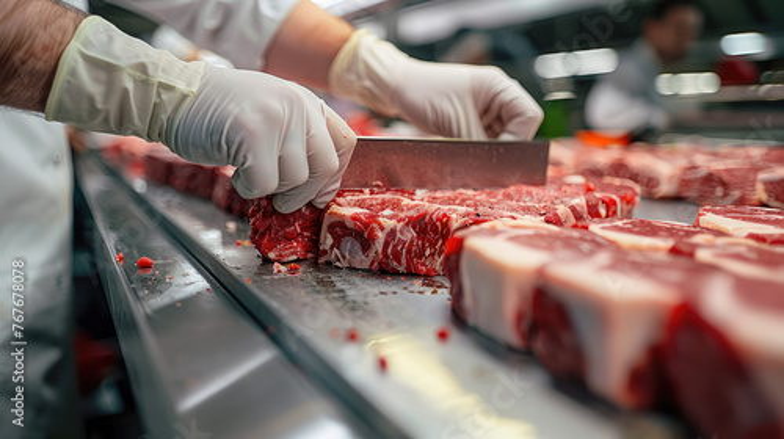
Does the raw steak at x=410, y=229 fall at a range of less than 8.3 inches from the camera? Write 1 for yes and 0 for no.
Answer:
0
What is the range offset of the knife at x=446, y=163 behind the white latex glove at x=203, y=115 (inches)? Round it.
Answer:
Approx. 6 inches.
Kindly provide the distance between the white latex glove at x=203, y=115 and the raw steak at x=410, y=229. Measure in inches. Round it.
Answer:
Approx. 6 inches.
camera to the cut of meat on table at x=424, y=220 distance pls
Measure in inches. Round it.
Answer:
Approx. 17 inches.
What depth does the camera see the spot at pixel x=419, y=234 at (inches)? Round it.
Answer:
Approx. 17 inches.
Estimate how far from the lens the spot at pixel x=344, y=251 is. Measure in inches. Round it.
Answer:
Approx. 18 inches.
Let me check the distance from the cut of meat on table at x=424, y=220 to the spot at pixel x=284, y=107. Measure in inches. Round it.
Answer:
Approx. 4 inches.
What's the distance from my viewpoint to the spot at pixel x=284, y=107 (inches)? Round it.
Answer:
Approx. 16 inches.
